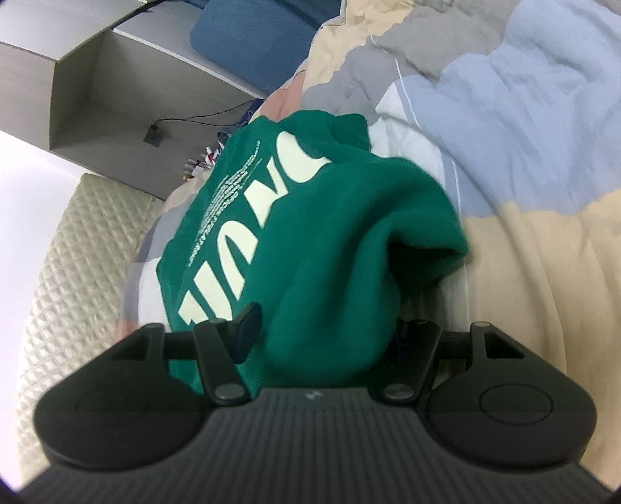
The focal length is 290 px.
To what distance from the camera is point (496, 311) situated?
0.399 ft

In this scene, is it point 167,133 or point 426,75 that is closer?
point 426,75

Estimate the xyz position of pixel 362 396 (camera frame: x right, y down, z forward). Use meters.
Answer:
(0.011, 0.034, 0.057)

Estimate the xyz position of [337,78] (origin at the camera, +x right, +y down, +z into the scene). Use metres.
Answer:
(0.035, -0.252, 0.390)

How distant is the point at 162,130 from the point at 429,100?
157.3 centimetres

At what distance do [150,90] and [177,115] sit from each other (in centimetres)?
21.4

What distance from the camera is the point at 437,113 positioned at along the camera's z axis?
0.657 feet

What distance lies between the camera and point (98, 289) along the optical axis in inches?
32.86

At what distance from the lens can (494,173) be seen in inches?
5.99

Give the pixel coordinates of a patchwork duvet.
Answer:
(523, 116)

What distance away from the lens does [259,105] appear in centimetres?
125.9

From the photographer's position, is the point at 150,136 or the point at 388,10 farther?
the point at 150,136

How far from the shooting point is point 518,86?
0.487ft

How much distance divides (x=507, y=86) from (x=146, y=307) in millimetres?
829

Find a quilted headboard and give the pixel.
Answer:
(58, 271)

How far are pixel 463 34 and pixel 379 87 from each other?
0.397 ft

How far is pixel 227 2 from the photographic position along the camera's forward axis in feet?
2.90

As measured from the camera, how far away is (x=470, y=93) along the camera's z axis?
0.606ft

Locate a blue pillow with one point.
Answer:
(252, 35)

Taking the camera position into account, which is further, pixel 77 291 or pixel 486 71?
pixel 77 291
